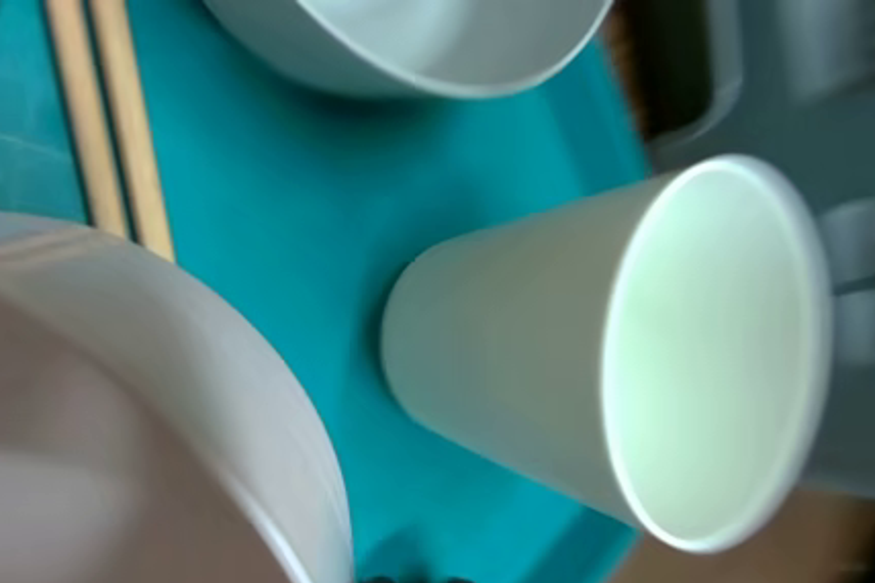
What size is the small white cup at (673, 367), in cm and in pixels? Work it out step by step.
True span ≈ 9.1 cm
Edge pixels: (448, 437), (829, 319)
Span in pixels = √((829 − 448)² + (437 − 319)²) = 399 px
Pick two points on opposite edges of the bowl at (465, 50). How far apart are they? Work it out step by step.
True span ≈ 7.8 cm
Edge pixels: (250, 49), (581, 49)
Span in pixels = 581 − 250 = 331 px
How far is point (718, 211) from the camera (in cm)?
13.7
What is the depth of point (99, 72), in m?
0.141
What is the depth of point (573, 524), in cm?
24.1
